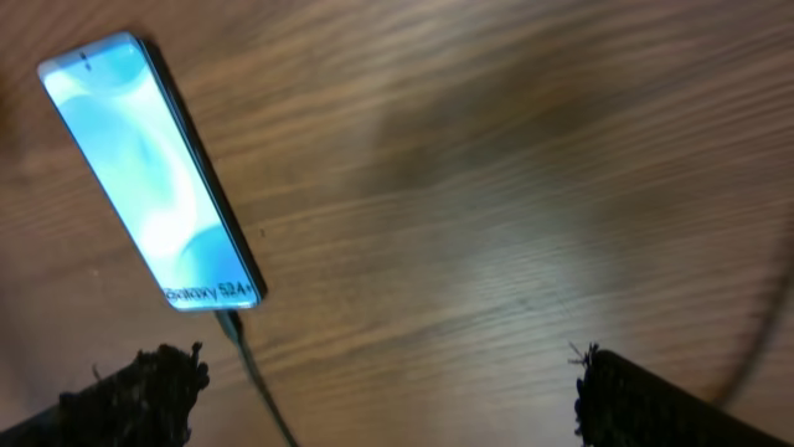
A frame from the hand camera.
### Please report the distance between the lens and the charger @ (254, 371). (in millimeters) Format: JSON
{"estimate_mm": 306}

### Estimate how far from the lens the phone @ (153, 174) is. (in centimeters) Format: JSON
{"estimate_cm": 23.6}

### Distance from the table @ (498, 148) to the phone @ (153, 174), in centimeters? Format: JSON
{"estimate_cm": 19.6}

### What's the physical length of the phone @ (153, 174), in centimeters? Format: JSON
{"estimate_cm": 17.3}

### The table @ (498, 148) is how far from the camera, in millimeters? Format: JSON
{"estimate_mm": 186}

